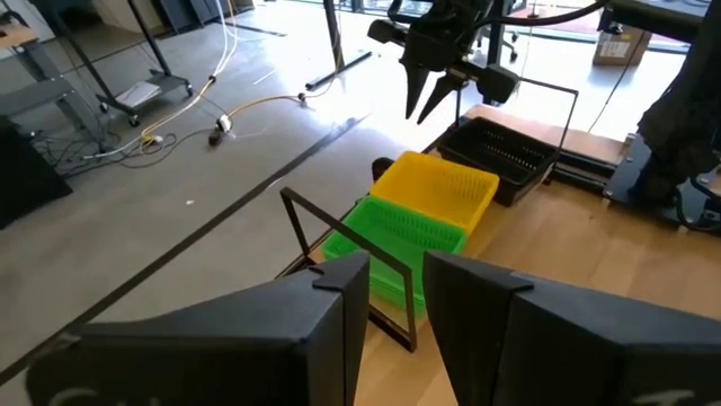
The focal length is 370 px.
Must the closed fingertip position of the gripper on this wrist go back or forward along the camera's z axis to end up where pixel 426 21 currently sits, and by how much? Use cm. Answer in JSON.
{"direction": "forward", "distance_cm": 30.3}

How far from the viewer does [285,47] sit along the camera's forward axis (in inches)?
156.77

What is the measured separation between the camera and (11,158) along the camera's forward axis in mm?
2216

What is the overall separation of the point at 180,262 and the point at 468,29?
1.84 metres

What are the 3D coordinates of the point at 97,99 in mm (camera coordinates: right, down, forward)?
(-2429, -975, 3292)

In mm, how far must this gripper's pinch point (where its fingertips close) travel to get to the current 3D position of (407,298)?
282

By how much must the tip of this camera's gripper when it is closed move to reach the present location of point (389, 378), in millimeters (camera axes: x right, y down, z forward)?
(22, 197, 348)

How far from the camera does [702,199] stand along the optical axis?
1.842 feet

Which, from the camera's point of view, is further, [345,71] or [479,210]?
[345,71]

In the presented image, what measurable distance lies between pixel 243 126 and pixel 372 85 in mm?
1131

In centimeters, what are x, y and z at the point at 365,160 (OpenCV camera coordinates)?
(1.1, -29.1, 231.2)

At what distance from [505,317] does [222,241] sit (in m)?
2.02

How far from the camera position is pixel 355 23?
165.77 inches

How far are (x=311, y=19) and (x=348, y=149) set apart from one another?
9.960 feet

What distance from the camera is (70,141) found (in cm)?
289.2

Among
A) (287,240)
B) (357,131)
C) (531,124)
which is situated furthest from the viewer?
(357,131)

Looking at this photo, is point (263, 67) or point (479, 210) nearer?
point (479, 210)

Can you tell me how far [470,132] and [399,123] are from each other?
195.0 centimetres

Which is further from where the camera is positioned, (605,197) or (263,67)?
(263,67)

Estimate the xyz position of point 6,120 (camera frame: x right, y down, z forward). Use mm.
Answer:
(-2206, -534, 2232)

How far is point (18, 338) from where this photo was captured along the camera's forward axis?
160.8 cm

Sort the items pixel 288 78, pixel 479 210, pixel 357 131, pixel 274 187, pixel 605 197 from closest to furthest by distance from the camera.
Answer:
1. pixel 479 210
2. pixel 605 197
3. pixel 274 187
4. pixel 357 131
5. pixel 288 78

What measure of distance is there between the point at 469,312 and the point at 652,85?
10.202 ft

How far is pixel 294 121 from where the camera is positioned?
2823 mm

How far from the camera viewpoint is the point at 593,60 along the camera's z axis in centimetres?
273.6

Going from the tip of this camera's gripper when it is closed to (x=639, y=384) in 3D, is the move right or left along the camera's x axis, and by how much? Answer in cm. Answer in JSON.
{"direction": "right", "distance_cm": 1.8}

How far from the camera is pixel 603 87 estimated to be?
2.46 metres
